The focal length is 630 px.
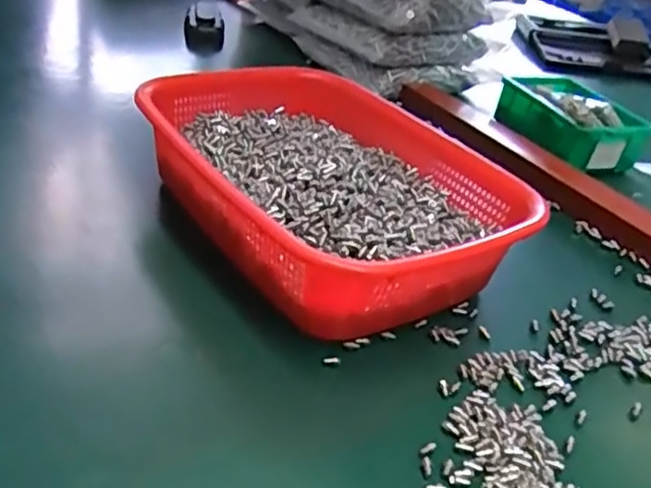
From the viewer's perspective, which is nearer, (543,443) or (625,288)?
(543,443)

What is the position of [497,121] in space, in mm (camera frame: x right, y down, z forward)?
(195, -140, 743)

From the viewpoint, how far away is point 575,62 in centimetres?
103.2

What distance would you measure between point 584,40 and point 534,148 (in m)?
0.528

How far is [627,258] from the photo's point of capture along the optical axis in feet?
1.778

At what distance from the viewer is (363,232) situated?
40.8 cm

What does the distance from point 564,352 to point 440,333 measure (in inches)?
3.23

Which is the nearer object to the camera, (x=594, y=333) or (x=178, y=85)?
(x=594, y=333)

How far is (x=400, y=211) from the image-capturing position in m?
0.447

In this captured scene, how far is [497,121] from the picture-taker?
0.743 meters

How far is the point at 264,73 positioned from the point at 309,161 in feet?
0.443

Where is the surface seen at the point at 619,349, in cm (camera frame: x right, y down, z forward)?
(19.5, 7.1, 43.0)

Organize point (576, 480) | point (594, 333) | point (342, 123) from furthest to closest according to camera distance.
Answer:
point (342, 123) > point (594, 333) > point (576, 480)

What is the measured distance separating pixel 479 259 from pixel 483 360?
2.47 inches

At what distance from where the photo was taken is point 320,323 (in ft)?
1.256

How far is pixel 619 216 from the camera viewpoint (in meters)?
0.575

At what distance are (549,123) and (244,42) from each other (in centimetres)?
56.2

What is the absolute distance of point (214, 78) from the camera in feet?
1.751

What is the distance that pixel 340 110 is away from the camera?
0.592 metres

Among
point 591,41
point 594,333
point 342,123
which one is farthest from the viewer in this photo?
point 591,41

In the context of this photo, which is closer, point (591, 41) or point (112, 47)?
point (591, 41)

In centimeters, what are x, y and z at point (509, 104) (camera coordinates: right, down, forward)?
(20.7, -15.7, 73.9)

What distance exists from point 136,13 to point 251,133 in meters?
0.840
